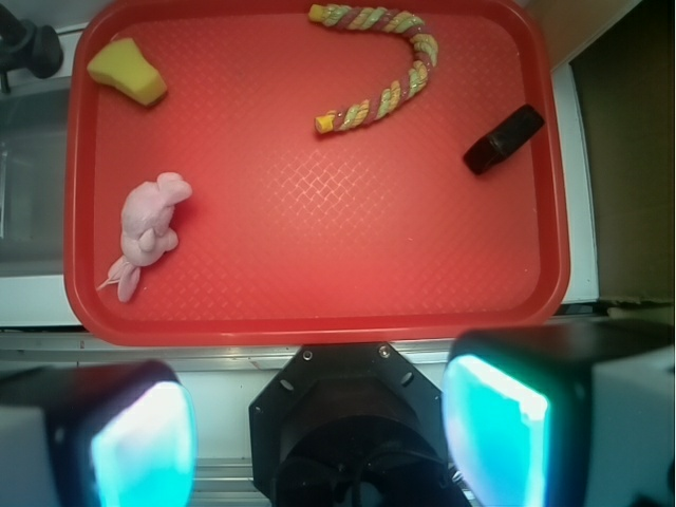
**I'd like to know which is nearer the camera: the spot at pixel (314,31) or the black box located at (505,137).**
the black box located at (505,137)

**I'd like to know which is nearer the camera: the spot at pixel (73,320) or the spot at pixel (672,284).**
the spot at pixel (672,284)

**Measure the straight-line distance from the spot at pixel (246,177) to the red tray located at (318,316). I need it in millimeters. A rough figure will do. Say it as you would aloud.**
one hundred twenty-six millimetres

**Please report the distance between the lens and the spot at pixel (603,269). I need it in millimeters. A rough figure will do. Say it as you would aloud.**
two hundred eighty-seven millimetres

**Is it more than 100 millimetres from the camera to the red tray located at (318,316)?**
yes

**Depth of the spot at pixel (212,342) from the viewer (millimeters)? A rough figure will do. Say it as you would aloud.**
two hundred sixty-five millimetres

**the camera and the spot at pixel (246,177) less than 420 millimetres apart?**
yes

